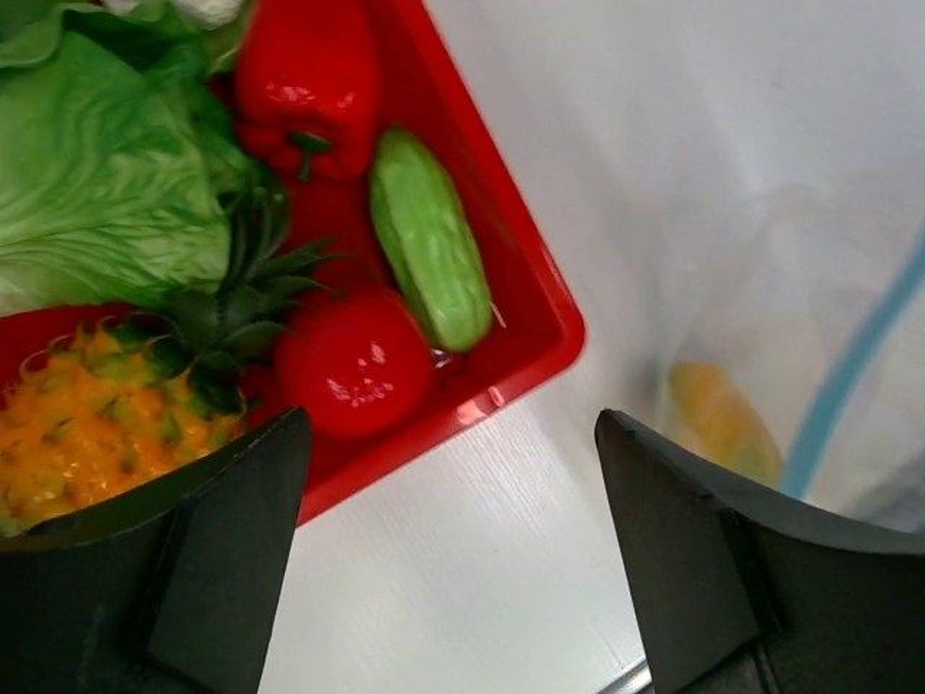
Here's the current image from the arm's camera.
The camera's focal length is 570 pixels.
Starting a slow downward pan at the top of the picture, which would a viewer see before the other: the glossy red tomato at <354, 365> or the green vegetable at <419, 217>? The green vegetable.
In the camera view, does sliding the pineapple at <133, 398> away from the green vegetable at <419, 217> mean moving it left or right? Left.
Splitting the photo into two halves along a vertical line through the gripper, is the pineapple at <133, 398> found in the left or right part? Left.
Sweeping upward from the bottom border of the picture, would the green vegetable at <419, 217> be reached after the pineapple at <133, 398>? Yes.
